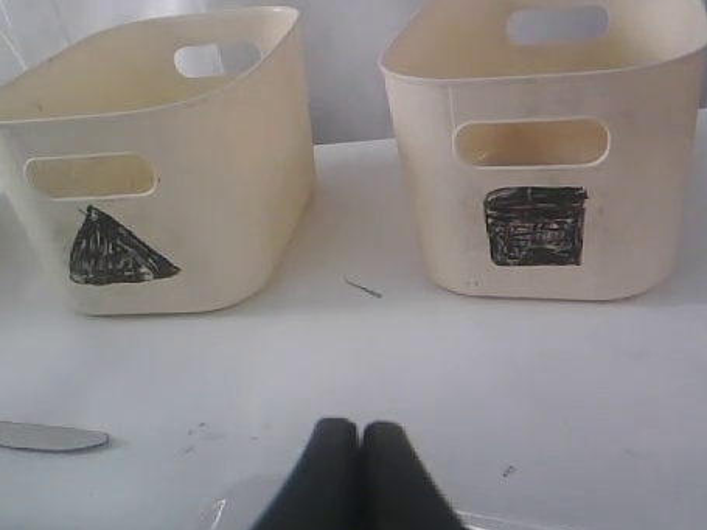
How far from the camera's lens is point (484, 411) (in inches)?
16.76

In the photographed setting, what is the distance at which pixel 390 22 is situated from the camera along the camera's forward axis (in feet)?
2.50

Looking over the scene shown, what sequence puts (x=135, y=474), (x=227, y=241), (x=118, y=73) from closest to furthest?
(x=135, y=474) < (x=227, y=241) < (x=118, y=73)

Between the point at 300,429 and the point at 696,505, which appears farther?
the point at 300,429

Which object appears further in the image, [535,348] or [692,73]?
[535,348]

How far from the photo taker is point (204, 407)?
1.542 ft

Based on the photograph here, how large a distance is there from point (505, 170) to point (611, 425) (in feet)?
0.50

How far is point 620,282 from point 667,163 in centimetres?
8.6

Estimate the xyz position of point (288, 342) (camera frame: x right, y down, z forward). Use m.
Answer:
(-0.044, 0.052, 0.515)

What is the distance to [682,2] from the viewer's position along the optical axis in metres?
0.51

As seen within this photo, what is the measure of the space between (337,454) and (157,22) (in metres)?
0.62

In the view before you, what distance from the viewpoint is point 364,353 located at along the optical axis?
0.49m

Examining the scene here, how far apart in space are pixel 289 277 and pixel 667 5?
33.3 cm

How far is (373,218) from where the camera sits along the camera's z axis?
0.65 metres

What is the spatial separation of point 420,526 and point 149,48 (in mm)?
650

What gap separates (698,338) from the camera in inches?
17.72

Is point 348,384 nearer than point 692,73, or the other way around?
point 692,73

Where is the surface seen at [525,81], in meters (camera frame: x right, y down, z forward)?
(0.089, -0.095, 0.397)

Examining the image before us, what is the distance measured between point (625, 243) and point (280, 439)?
0.771 feet

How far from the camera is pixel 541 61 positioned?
646 millimetres

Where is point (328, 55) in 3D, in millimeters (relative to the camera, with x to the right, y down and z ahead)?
(-25, -214, 787)

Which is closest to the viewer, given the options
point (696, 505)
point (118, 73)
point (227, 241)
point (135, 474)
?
point (696, 505)

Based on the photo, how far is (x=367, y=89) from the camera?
0.80 meters
